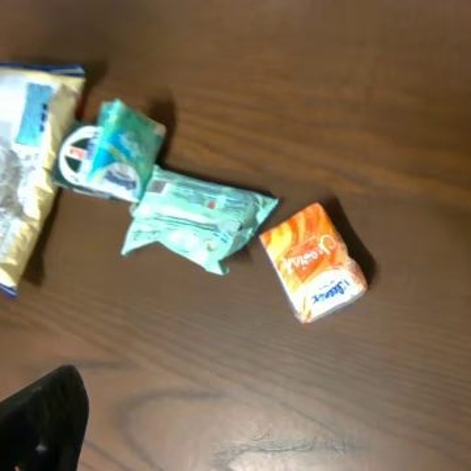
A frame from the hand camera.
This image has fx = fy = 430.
<question>To swap the places of the mint-green pouch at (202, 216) and the orange packet at (323, 280), which way in the image must the mint-green pouch move, left or right?</question>
<answer>right</answer>
<question>If crop_x is updated from the orange packet at (323, 280)'s center x to the mint-green pouch's center x, does the crop move toward the left or right?</question>
<answer>left</answer>
